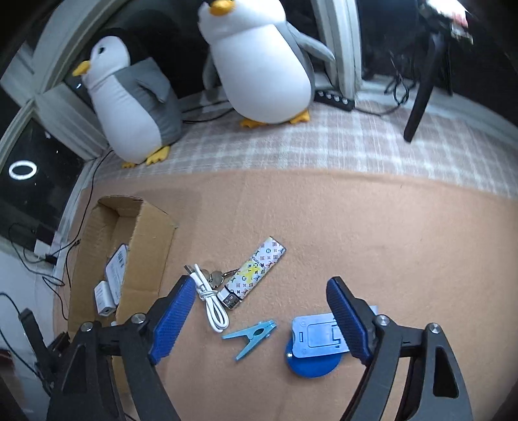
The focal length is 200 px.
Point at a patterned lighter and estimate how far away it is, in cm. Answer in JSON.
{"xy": [234, 291], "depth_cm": 18.7}
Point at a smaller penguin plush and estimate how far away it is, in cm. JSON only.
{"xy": [135, 101], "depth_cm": 23.8}
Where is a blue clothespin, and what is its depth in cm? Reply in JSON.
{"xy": [258, 332], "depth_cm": 16.7}
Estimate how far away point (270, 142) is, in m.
0.259
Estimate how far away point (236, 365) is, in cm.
16.7
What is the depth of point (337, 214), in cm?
19.4
